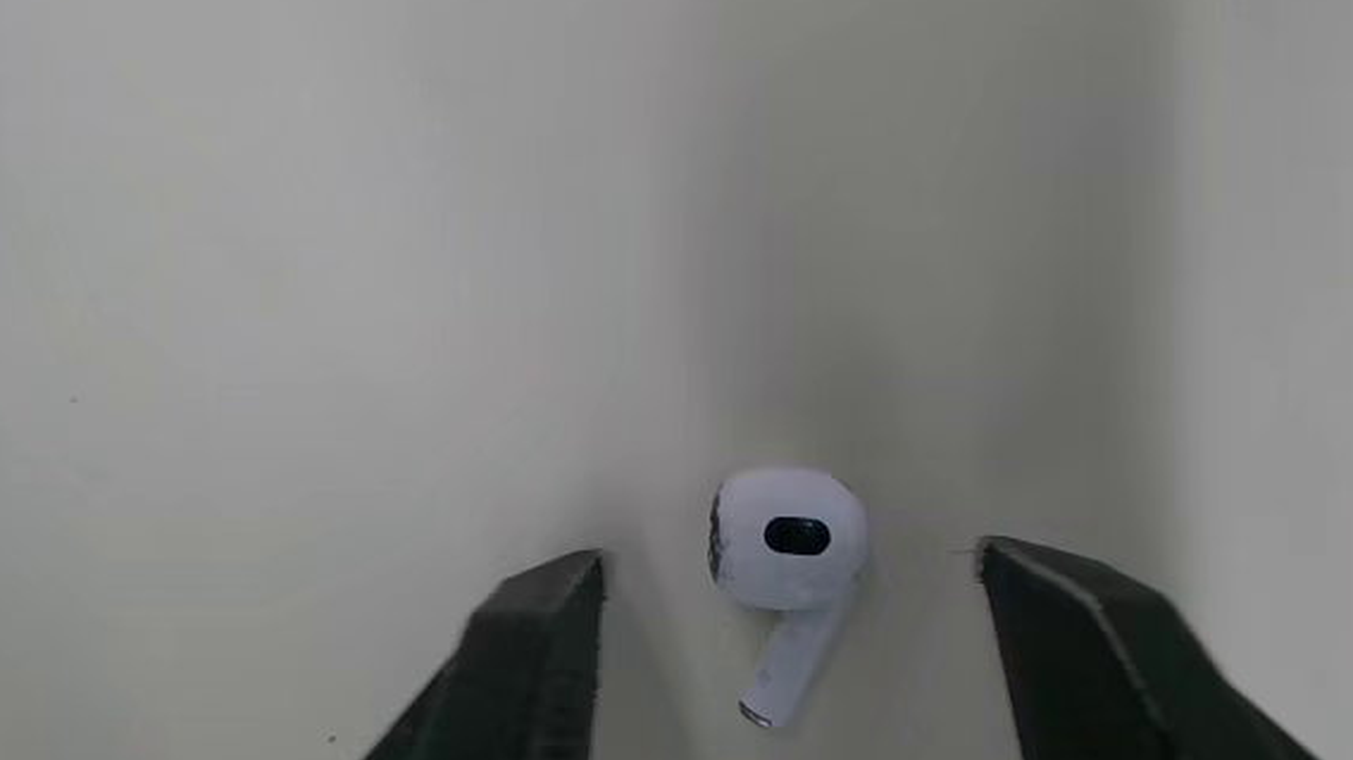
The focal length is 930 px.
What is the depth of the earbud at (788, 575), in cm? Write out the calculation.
Actual size ≈ 2.8 cm
Opposite edges: (788, 470), (788, 718)
Size in pixels = 718 − 470 = 248 px
Depth = focal length × actual size ÷ size in pixels = 930 × 2.8 ÷ 248 = 10.5 cm
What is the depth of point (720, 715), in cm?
10.4
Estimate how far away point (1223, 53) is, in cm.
9.4
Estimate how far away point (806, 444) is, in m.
0.10
